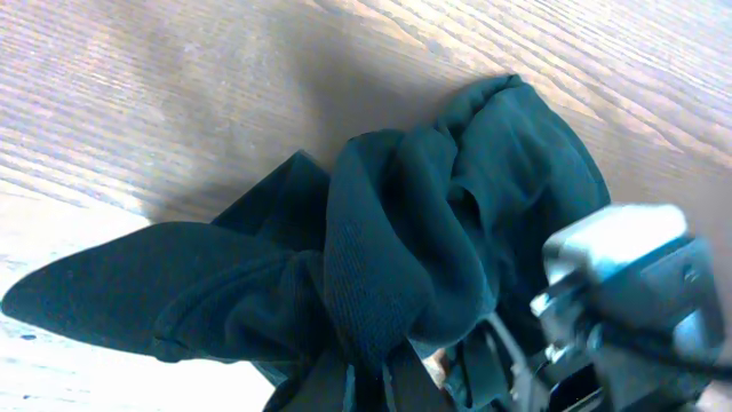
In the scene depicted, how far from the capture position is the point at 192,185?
0.775ft

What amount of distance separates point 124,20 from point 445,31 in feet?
0.76

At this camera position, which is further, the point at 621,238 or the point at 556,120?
the point at 556,120

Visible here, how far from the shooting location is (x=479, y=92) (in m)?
0.30

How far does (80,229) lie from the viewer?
0.22 metres

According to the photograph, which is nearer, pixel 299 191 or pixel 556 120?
pixel 299 191

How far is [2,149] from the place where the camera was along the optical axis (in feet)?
0.69

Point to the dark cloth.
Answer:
(389, 263)

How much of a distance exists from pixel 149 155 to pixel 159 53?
6.8 centimetres

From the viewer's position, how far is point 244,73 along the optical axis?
0.831 feet

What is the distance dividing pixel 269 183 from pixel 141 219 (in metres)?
0.08

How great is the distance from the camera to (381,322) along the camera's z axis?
0.09 meters

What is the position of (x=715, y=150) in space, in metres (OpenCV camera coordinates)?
(0.360, -0.058, 0.382)

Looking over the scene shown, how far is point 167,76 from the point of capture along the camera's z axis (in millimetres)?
239

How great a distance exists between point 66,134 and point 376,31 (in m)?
0.22

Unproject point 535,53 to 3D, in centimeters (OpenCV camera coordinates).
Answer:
(14.8, -13.6, 32.8)

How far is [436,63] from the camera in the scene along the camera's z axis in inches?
11.72

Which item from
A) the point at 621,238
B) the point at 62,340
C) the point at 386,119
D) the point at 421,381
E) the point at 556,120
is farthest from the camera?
the point at 556,120
